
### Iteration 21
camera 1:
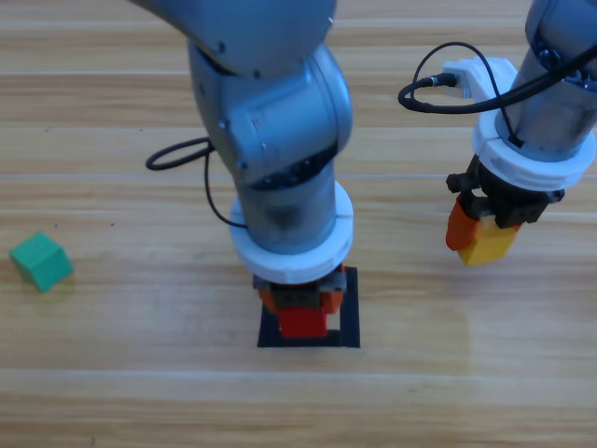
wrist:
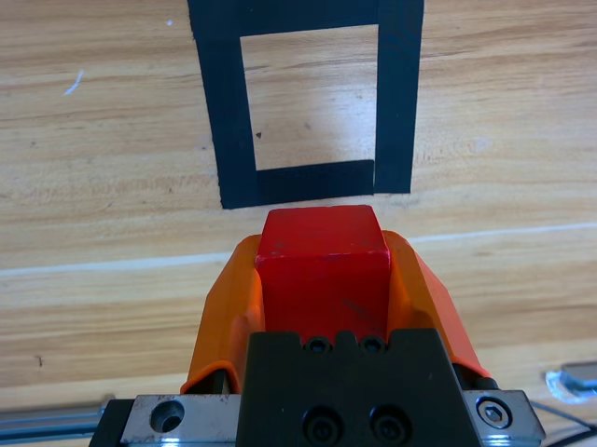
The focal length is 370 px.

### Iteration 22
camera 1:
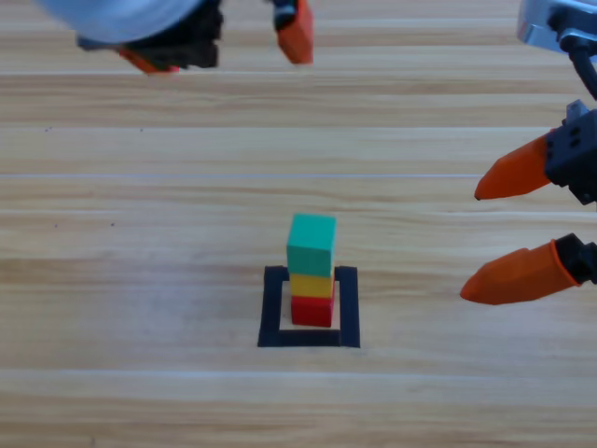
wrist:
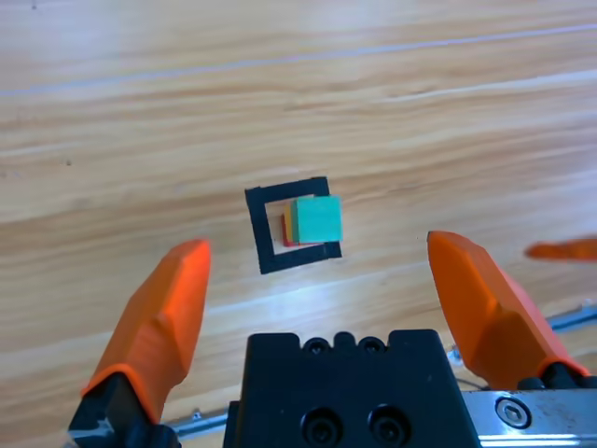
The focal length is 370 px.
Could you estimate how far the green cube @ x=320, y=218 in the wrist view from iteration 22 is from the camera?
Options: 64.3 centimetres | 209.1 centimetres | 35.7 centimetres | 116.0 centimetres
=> 35.7 centimetres
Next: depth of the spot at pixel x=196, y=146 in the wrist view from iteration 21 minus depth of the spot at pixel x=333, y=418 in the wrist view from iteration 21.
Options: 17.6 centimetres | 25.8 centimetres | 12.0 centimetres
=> 12.0 centimetres
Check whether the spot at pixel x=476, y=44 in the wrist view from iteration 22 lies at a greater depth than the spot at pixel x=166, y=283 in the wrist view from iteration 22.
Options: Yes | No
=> Yes
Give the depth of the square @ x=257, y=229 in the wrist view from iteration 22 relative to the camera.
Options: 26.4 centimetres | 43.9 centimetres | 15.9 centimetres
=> 43.9 centimetres
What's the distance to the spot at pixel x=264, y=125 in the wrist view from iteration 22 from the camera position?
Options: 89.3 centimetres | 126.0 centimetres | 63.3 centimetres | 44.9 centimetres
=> 44.9 centimetres
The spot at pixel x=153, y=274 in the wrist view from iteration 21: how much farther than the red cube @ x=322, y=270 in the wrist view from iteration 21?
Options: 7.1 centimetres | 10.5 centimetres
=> 10.5 centimetres
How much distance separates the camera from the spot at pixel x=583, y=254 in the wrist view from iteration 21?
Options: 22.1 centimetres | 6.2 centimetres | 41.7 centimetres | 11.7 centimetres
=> 22.1 centimetres
